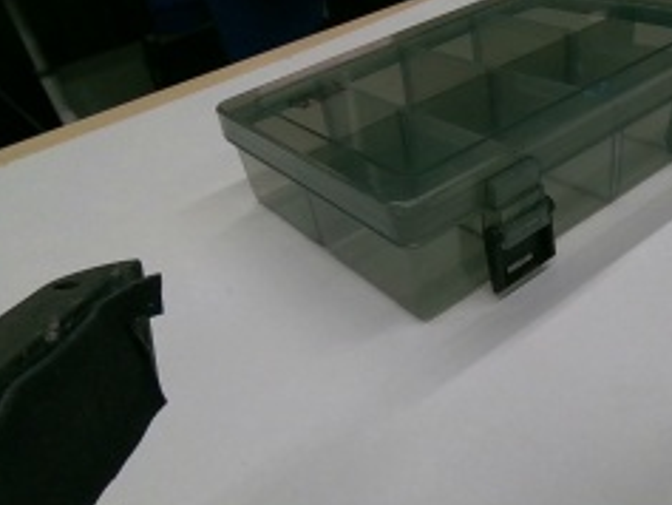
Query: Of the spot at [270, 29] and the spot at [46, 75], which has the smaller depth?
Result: the spot at [270, 29]
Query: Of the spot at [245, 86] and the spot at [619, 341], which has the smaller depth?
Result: the spot at [619, 341]
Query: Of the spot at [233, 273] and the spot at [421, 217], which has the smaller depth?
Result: the spot at [421, 217]
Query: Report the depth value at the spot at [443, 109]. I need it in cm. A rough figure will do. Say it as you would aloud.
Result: twenty-five centimetres
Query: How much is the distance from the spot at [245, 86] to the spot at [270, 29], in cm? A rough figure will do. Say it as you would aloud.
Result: eighty-one centimetres
